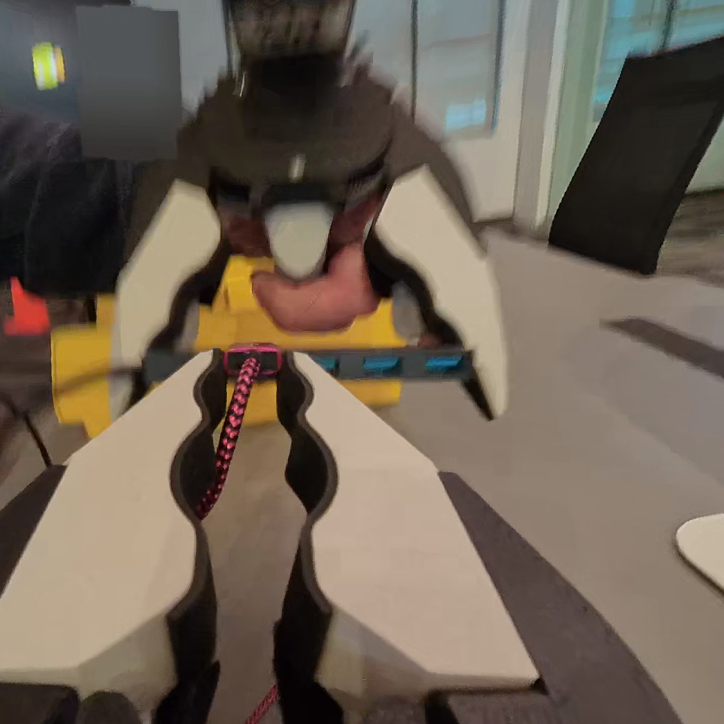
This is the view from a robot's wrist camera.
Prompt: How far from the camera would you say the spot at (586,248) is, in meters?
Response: 1.40

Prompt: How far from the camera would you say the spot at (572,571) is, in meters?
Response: 0.30

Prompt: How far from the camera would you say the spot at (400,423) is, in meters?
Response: 0.46

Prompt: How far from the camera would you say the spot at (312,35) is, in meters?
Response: 0.21

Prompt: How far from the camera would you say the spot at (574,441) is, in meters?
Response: 0.42

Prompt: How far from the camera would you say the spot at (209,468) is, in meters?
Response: 0.10

